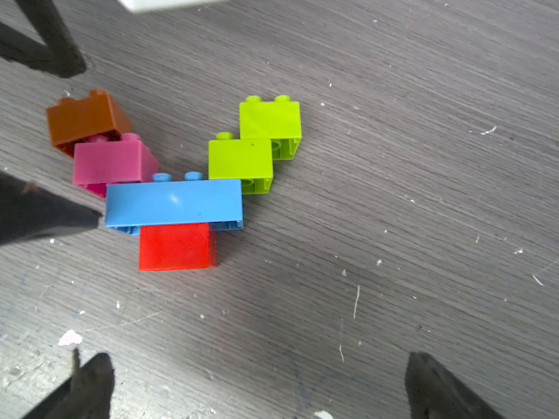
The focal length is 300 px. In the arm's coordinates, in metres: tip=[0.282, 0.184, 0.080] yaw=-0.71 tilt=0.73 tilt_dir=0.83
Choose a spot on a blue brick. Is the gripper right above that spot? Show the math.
Blue brick: pixel (192, 200)
Going straight down, the gripper lands at: (271, 333)
Error right in the picture ≈ -0.038 m
Error up in the picture ≈ 0.058 m
Picture right, in the arm's axes = (cos(yaw), sin(yaw)) = (cos(-0.71), sin(-0.71)) = (0.758, -0.652)
Picture up, in the arm's axes = (-sin(yaw), cos(yaw)) = (0.652, 0.758)
Move = error right × picture right + error up × picture up = -0.038 × (0.758, -0.652) + 0.058 × (0.652, 0.758) = (0.009, 0.069) m
Goal = tip + move = (0.282, 0.184) + (0.009, 0.069) = (0.291, 0.253) m
Length of the move = √(0.009² + 0.069²) = 0.070 m
Lined up (within 0.02 m)? 0.070 ≥ 0.02, so no
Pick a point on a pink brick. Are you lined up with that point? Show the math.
Pink brick: pixel (121, 161)
Going straight down, the gripper lands at: (271, 333)
Error right in the picture ≈ -0.073 m
Error up in the picture ≈ 0.076 m
Picture right, in the arm's axes = (cos(yaw), sin(yaw)) = (cos(-0.71), sin(-0.71)) = (0.758, -0.652)
Picture up, in the arm's axes = (-sin(yaw), cos(yaw)) = (0.652, 0.758)
Move = error right × picture right + error up × picture up = -0.073 × (0.758, -0.652) + 0.076 × (0.652, 0.758) = (-0.006, 0.105) m
Goal = tip + move = (0.282, 0.184) + (-0.006, 0.105) = (0.276, 0.289) m
Length of the move = √((-0.006)² + 0.105²) = 0.105 m
Lined up (within 0.02 m)? 0.105 ≥ 0.02, so no
